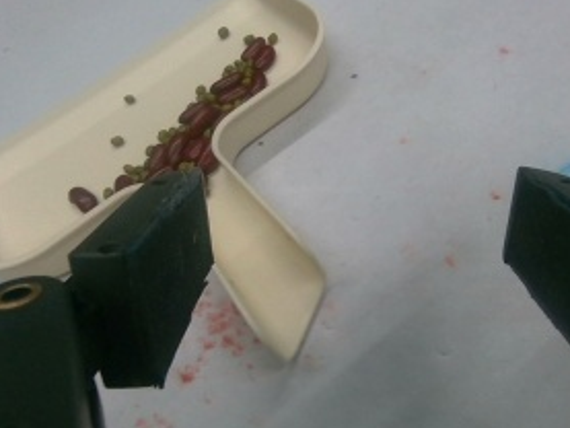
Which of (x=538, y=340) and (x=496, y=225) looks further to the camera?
(x=496, y=225)

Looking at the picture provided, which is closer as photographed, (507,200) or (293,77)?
(507,200)

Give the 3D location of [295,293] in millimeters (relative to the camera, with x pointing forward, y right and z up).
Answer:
(149, 4, -27)

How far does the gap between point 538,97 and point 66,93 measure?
0.227 metres

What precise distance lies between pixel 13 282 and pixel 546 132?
163 millimetres

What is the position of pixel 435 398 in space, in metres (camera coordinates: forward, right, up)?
(0.120, 0.042, -0.052)

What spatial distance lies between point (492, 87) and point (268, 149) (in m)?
0.093

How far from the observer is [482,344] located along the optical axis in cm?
12.3

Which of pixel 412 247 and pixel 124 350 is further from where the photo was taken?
pixel 412 247

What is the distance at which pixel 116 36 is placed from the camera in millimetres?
263

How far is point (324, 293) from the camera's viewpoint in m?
0.146

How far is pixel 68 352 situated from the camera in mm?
63

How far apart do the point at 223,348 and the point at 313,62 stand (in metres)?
0.116

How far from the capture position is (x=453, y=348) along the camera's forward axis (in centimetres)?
12.5

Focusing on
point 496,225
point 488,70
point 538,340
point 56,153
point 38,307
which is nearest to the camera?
point 38,307

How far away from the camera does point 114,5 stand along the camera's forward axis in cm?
28.2

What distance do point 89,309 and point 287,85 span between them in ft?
0.406

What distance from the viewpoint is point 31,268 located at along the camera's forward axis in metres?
0.178

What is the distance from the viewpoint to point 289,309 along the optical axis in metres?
0.147

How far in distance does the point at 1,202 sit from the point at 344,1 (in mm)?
188

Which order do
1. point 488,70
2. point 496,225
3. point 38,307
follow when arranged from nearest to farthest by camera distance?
point 38,307
point 496,225
point 488,70

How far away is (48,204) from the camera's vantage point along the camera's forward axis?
0.206 meters

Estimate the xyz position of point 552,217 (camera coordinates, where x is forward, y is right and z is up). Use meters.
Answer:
(0.085, 0.054, -0.001)
